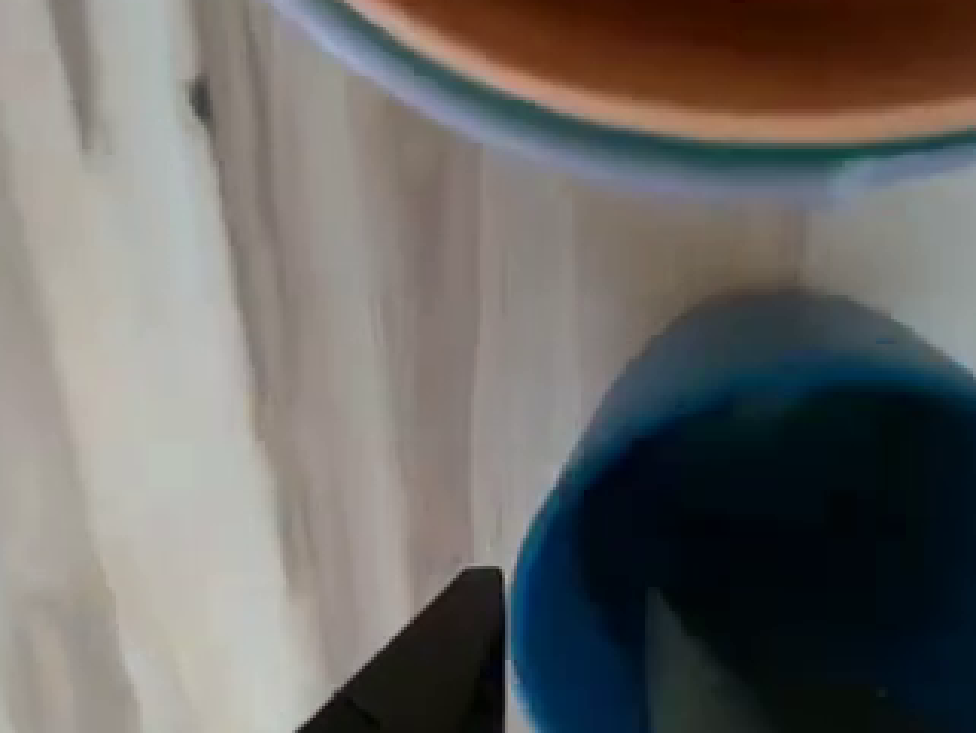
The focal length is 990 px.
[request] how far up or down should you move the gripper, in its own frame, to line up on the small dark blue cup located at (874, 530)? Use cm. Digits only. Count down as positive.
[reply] 3.1
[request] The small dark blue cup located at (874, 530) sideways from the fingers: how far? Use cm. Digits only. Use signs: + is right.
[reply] 7.0
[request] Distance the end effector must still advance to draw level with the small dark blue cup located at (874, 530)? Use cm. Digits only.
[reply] 9.2
